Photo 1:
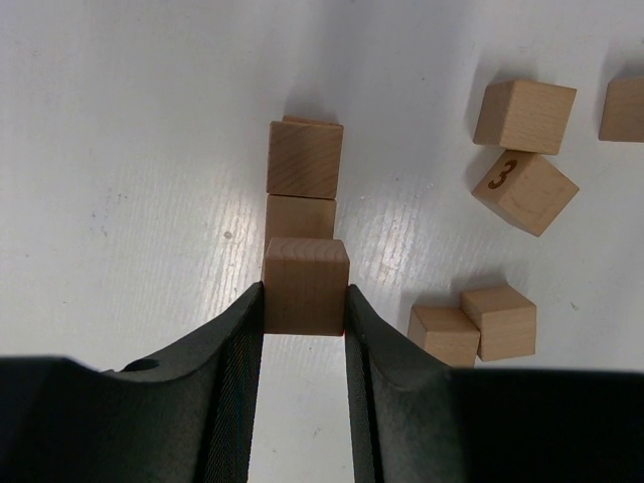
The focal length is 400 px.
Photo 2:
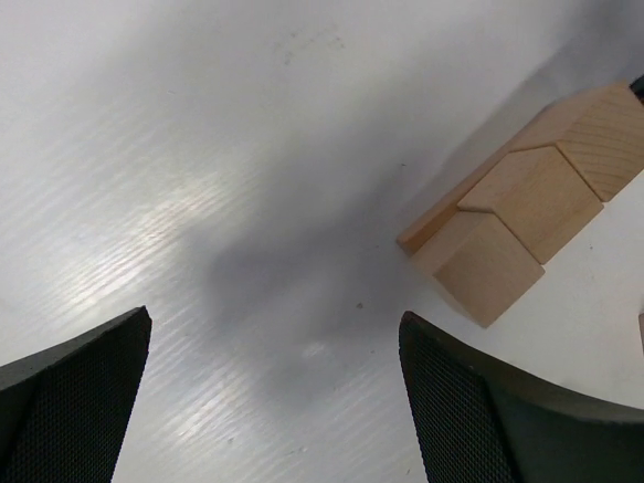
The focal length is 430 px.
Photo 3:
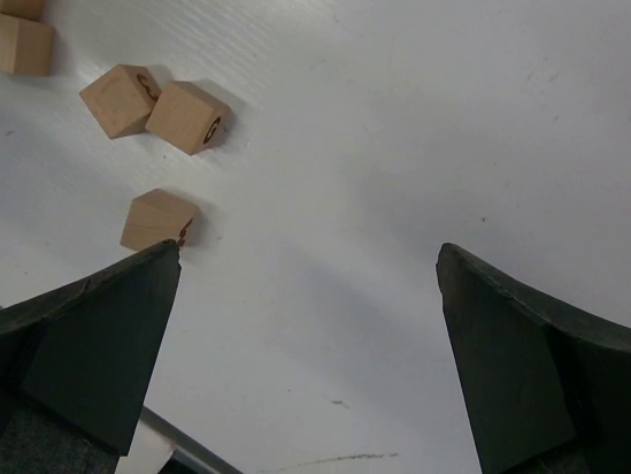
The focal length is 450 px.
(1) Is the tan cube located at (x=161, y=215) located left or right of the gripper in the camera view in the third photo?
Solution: left
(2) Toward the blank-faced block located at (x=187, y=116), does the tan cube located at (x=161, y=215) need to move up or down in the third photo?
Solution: up
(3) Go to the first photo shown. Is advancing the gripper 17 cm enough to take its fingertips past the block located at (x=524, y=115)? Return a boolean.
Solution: true
